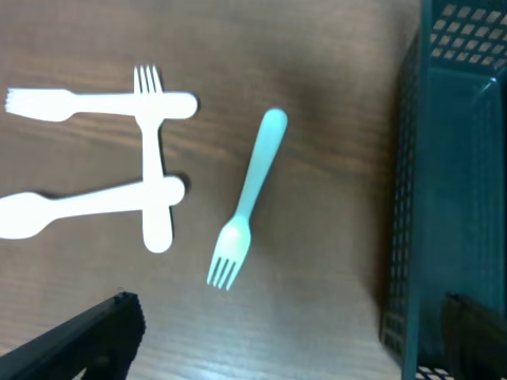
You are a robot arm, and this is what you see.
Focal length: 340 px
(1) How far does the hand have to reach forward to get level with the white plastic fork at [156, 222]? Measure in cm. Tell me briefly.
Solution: 16.7 cm.
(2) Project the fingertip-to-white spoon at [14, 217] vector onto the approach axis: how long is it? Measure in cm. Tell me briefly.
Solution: Roughly 16.1 cm.
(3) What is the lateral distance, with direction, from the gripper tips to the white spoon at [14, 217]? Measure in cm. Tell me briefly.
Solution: For the white spoon at [14, 217]: 21.6 cm to the left.
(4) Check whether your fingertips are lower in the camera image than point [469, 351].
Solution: No.
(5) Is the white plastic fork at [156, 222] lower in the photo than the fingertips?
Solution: No.
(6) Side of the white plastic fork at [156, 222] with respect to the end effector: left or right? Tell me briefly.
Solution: Left, I think.
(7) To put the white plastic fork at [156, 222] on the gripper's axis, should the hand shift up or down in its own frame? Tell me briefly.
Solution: Go down.
